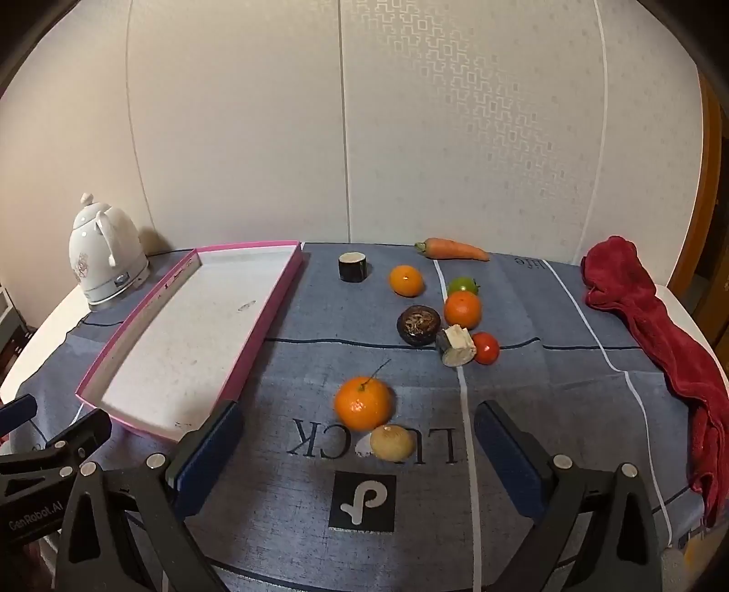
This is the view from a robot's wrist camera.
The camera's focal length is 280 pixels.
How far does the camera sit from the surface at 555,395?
197 mm
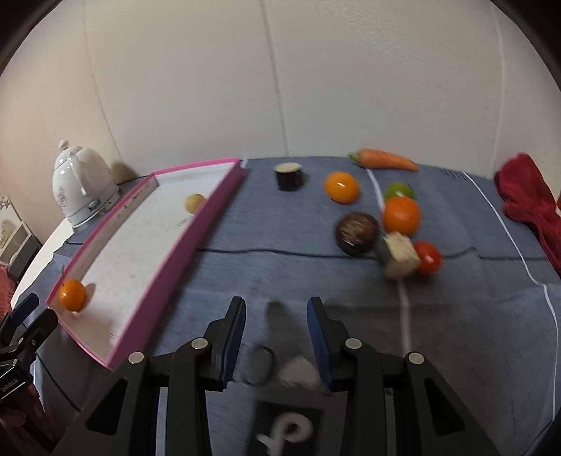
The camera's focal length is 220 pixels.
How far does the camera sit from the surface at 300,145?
317 mm
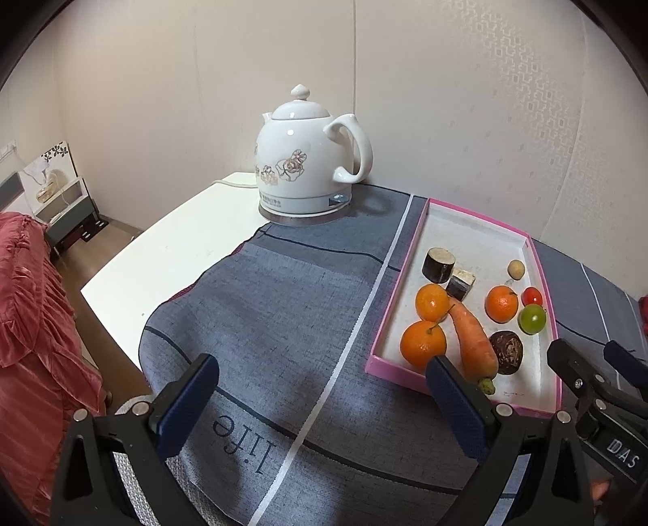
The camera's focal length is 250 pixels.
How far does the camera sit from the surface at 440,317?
210 mm
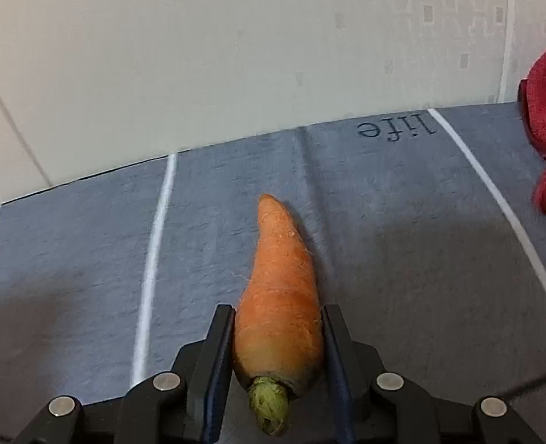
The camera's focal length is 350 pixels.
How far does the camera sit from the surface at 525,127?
201 mm
